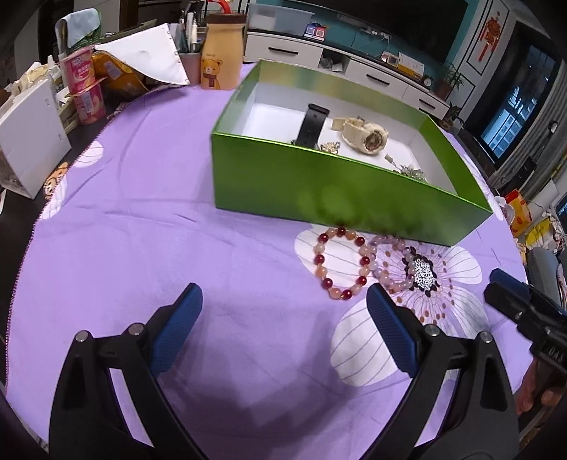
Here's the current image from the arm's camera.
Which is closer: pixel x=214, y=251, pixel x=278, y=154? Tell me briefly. Going with pixel x=278, y=154.
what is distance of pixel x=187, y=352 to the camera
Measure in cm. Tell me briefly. Approximately 11.2 cm.
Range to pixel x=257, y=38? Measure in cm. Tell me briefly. The depth is 120.3 cm.
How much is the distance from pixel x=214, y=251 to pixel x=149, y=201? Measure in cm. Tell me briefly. 7.9 cm or so.
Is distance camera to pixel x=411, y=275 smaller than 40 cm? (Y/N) Y.
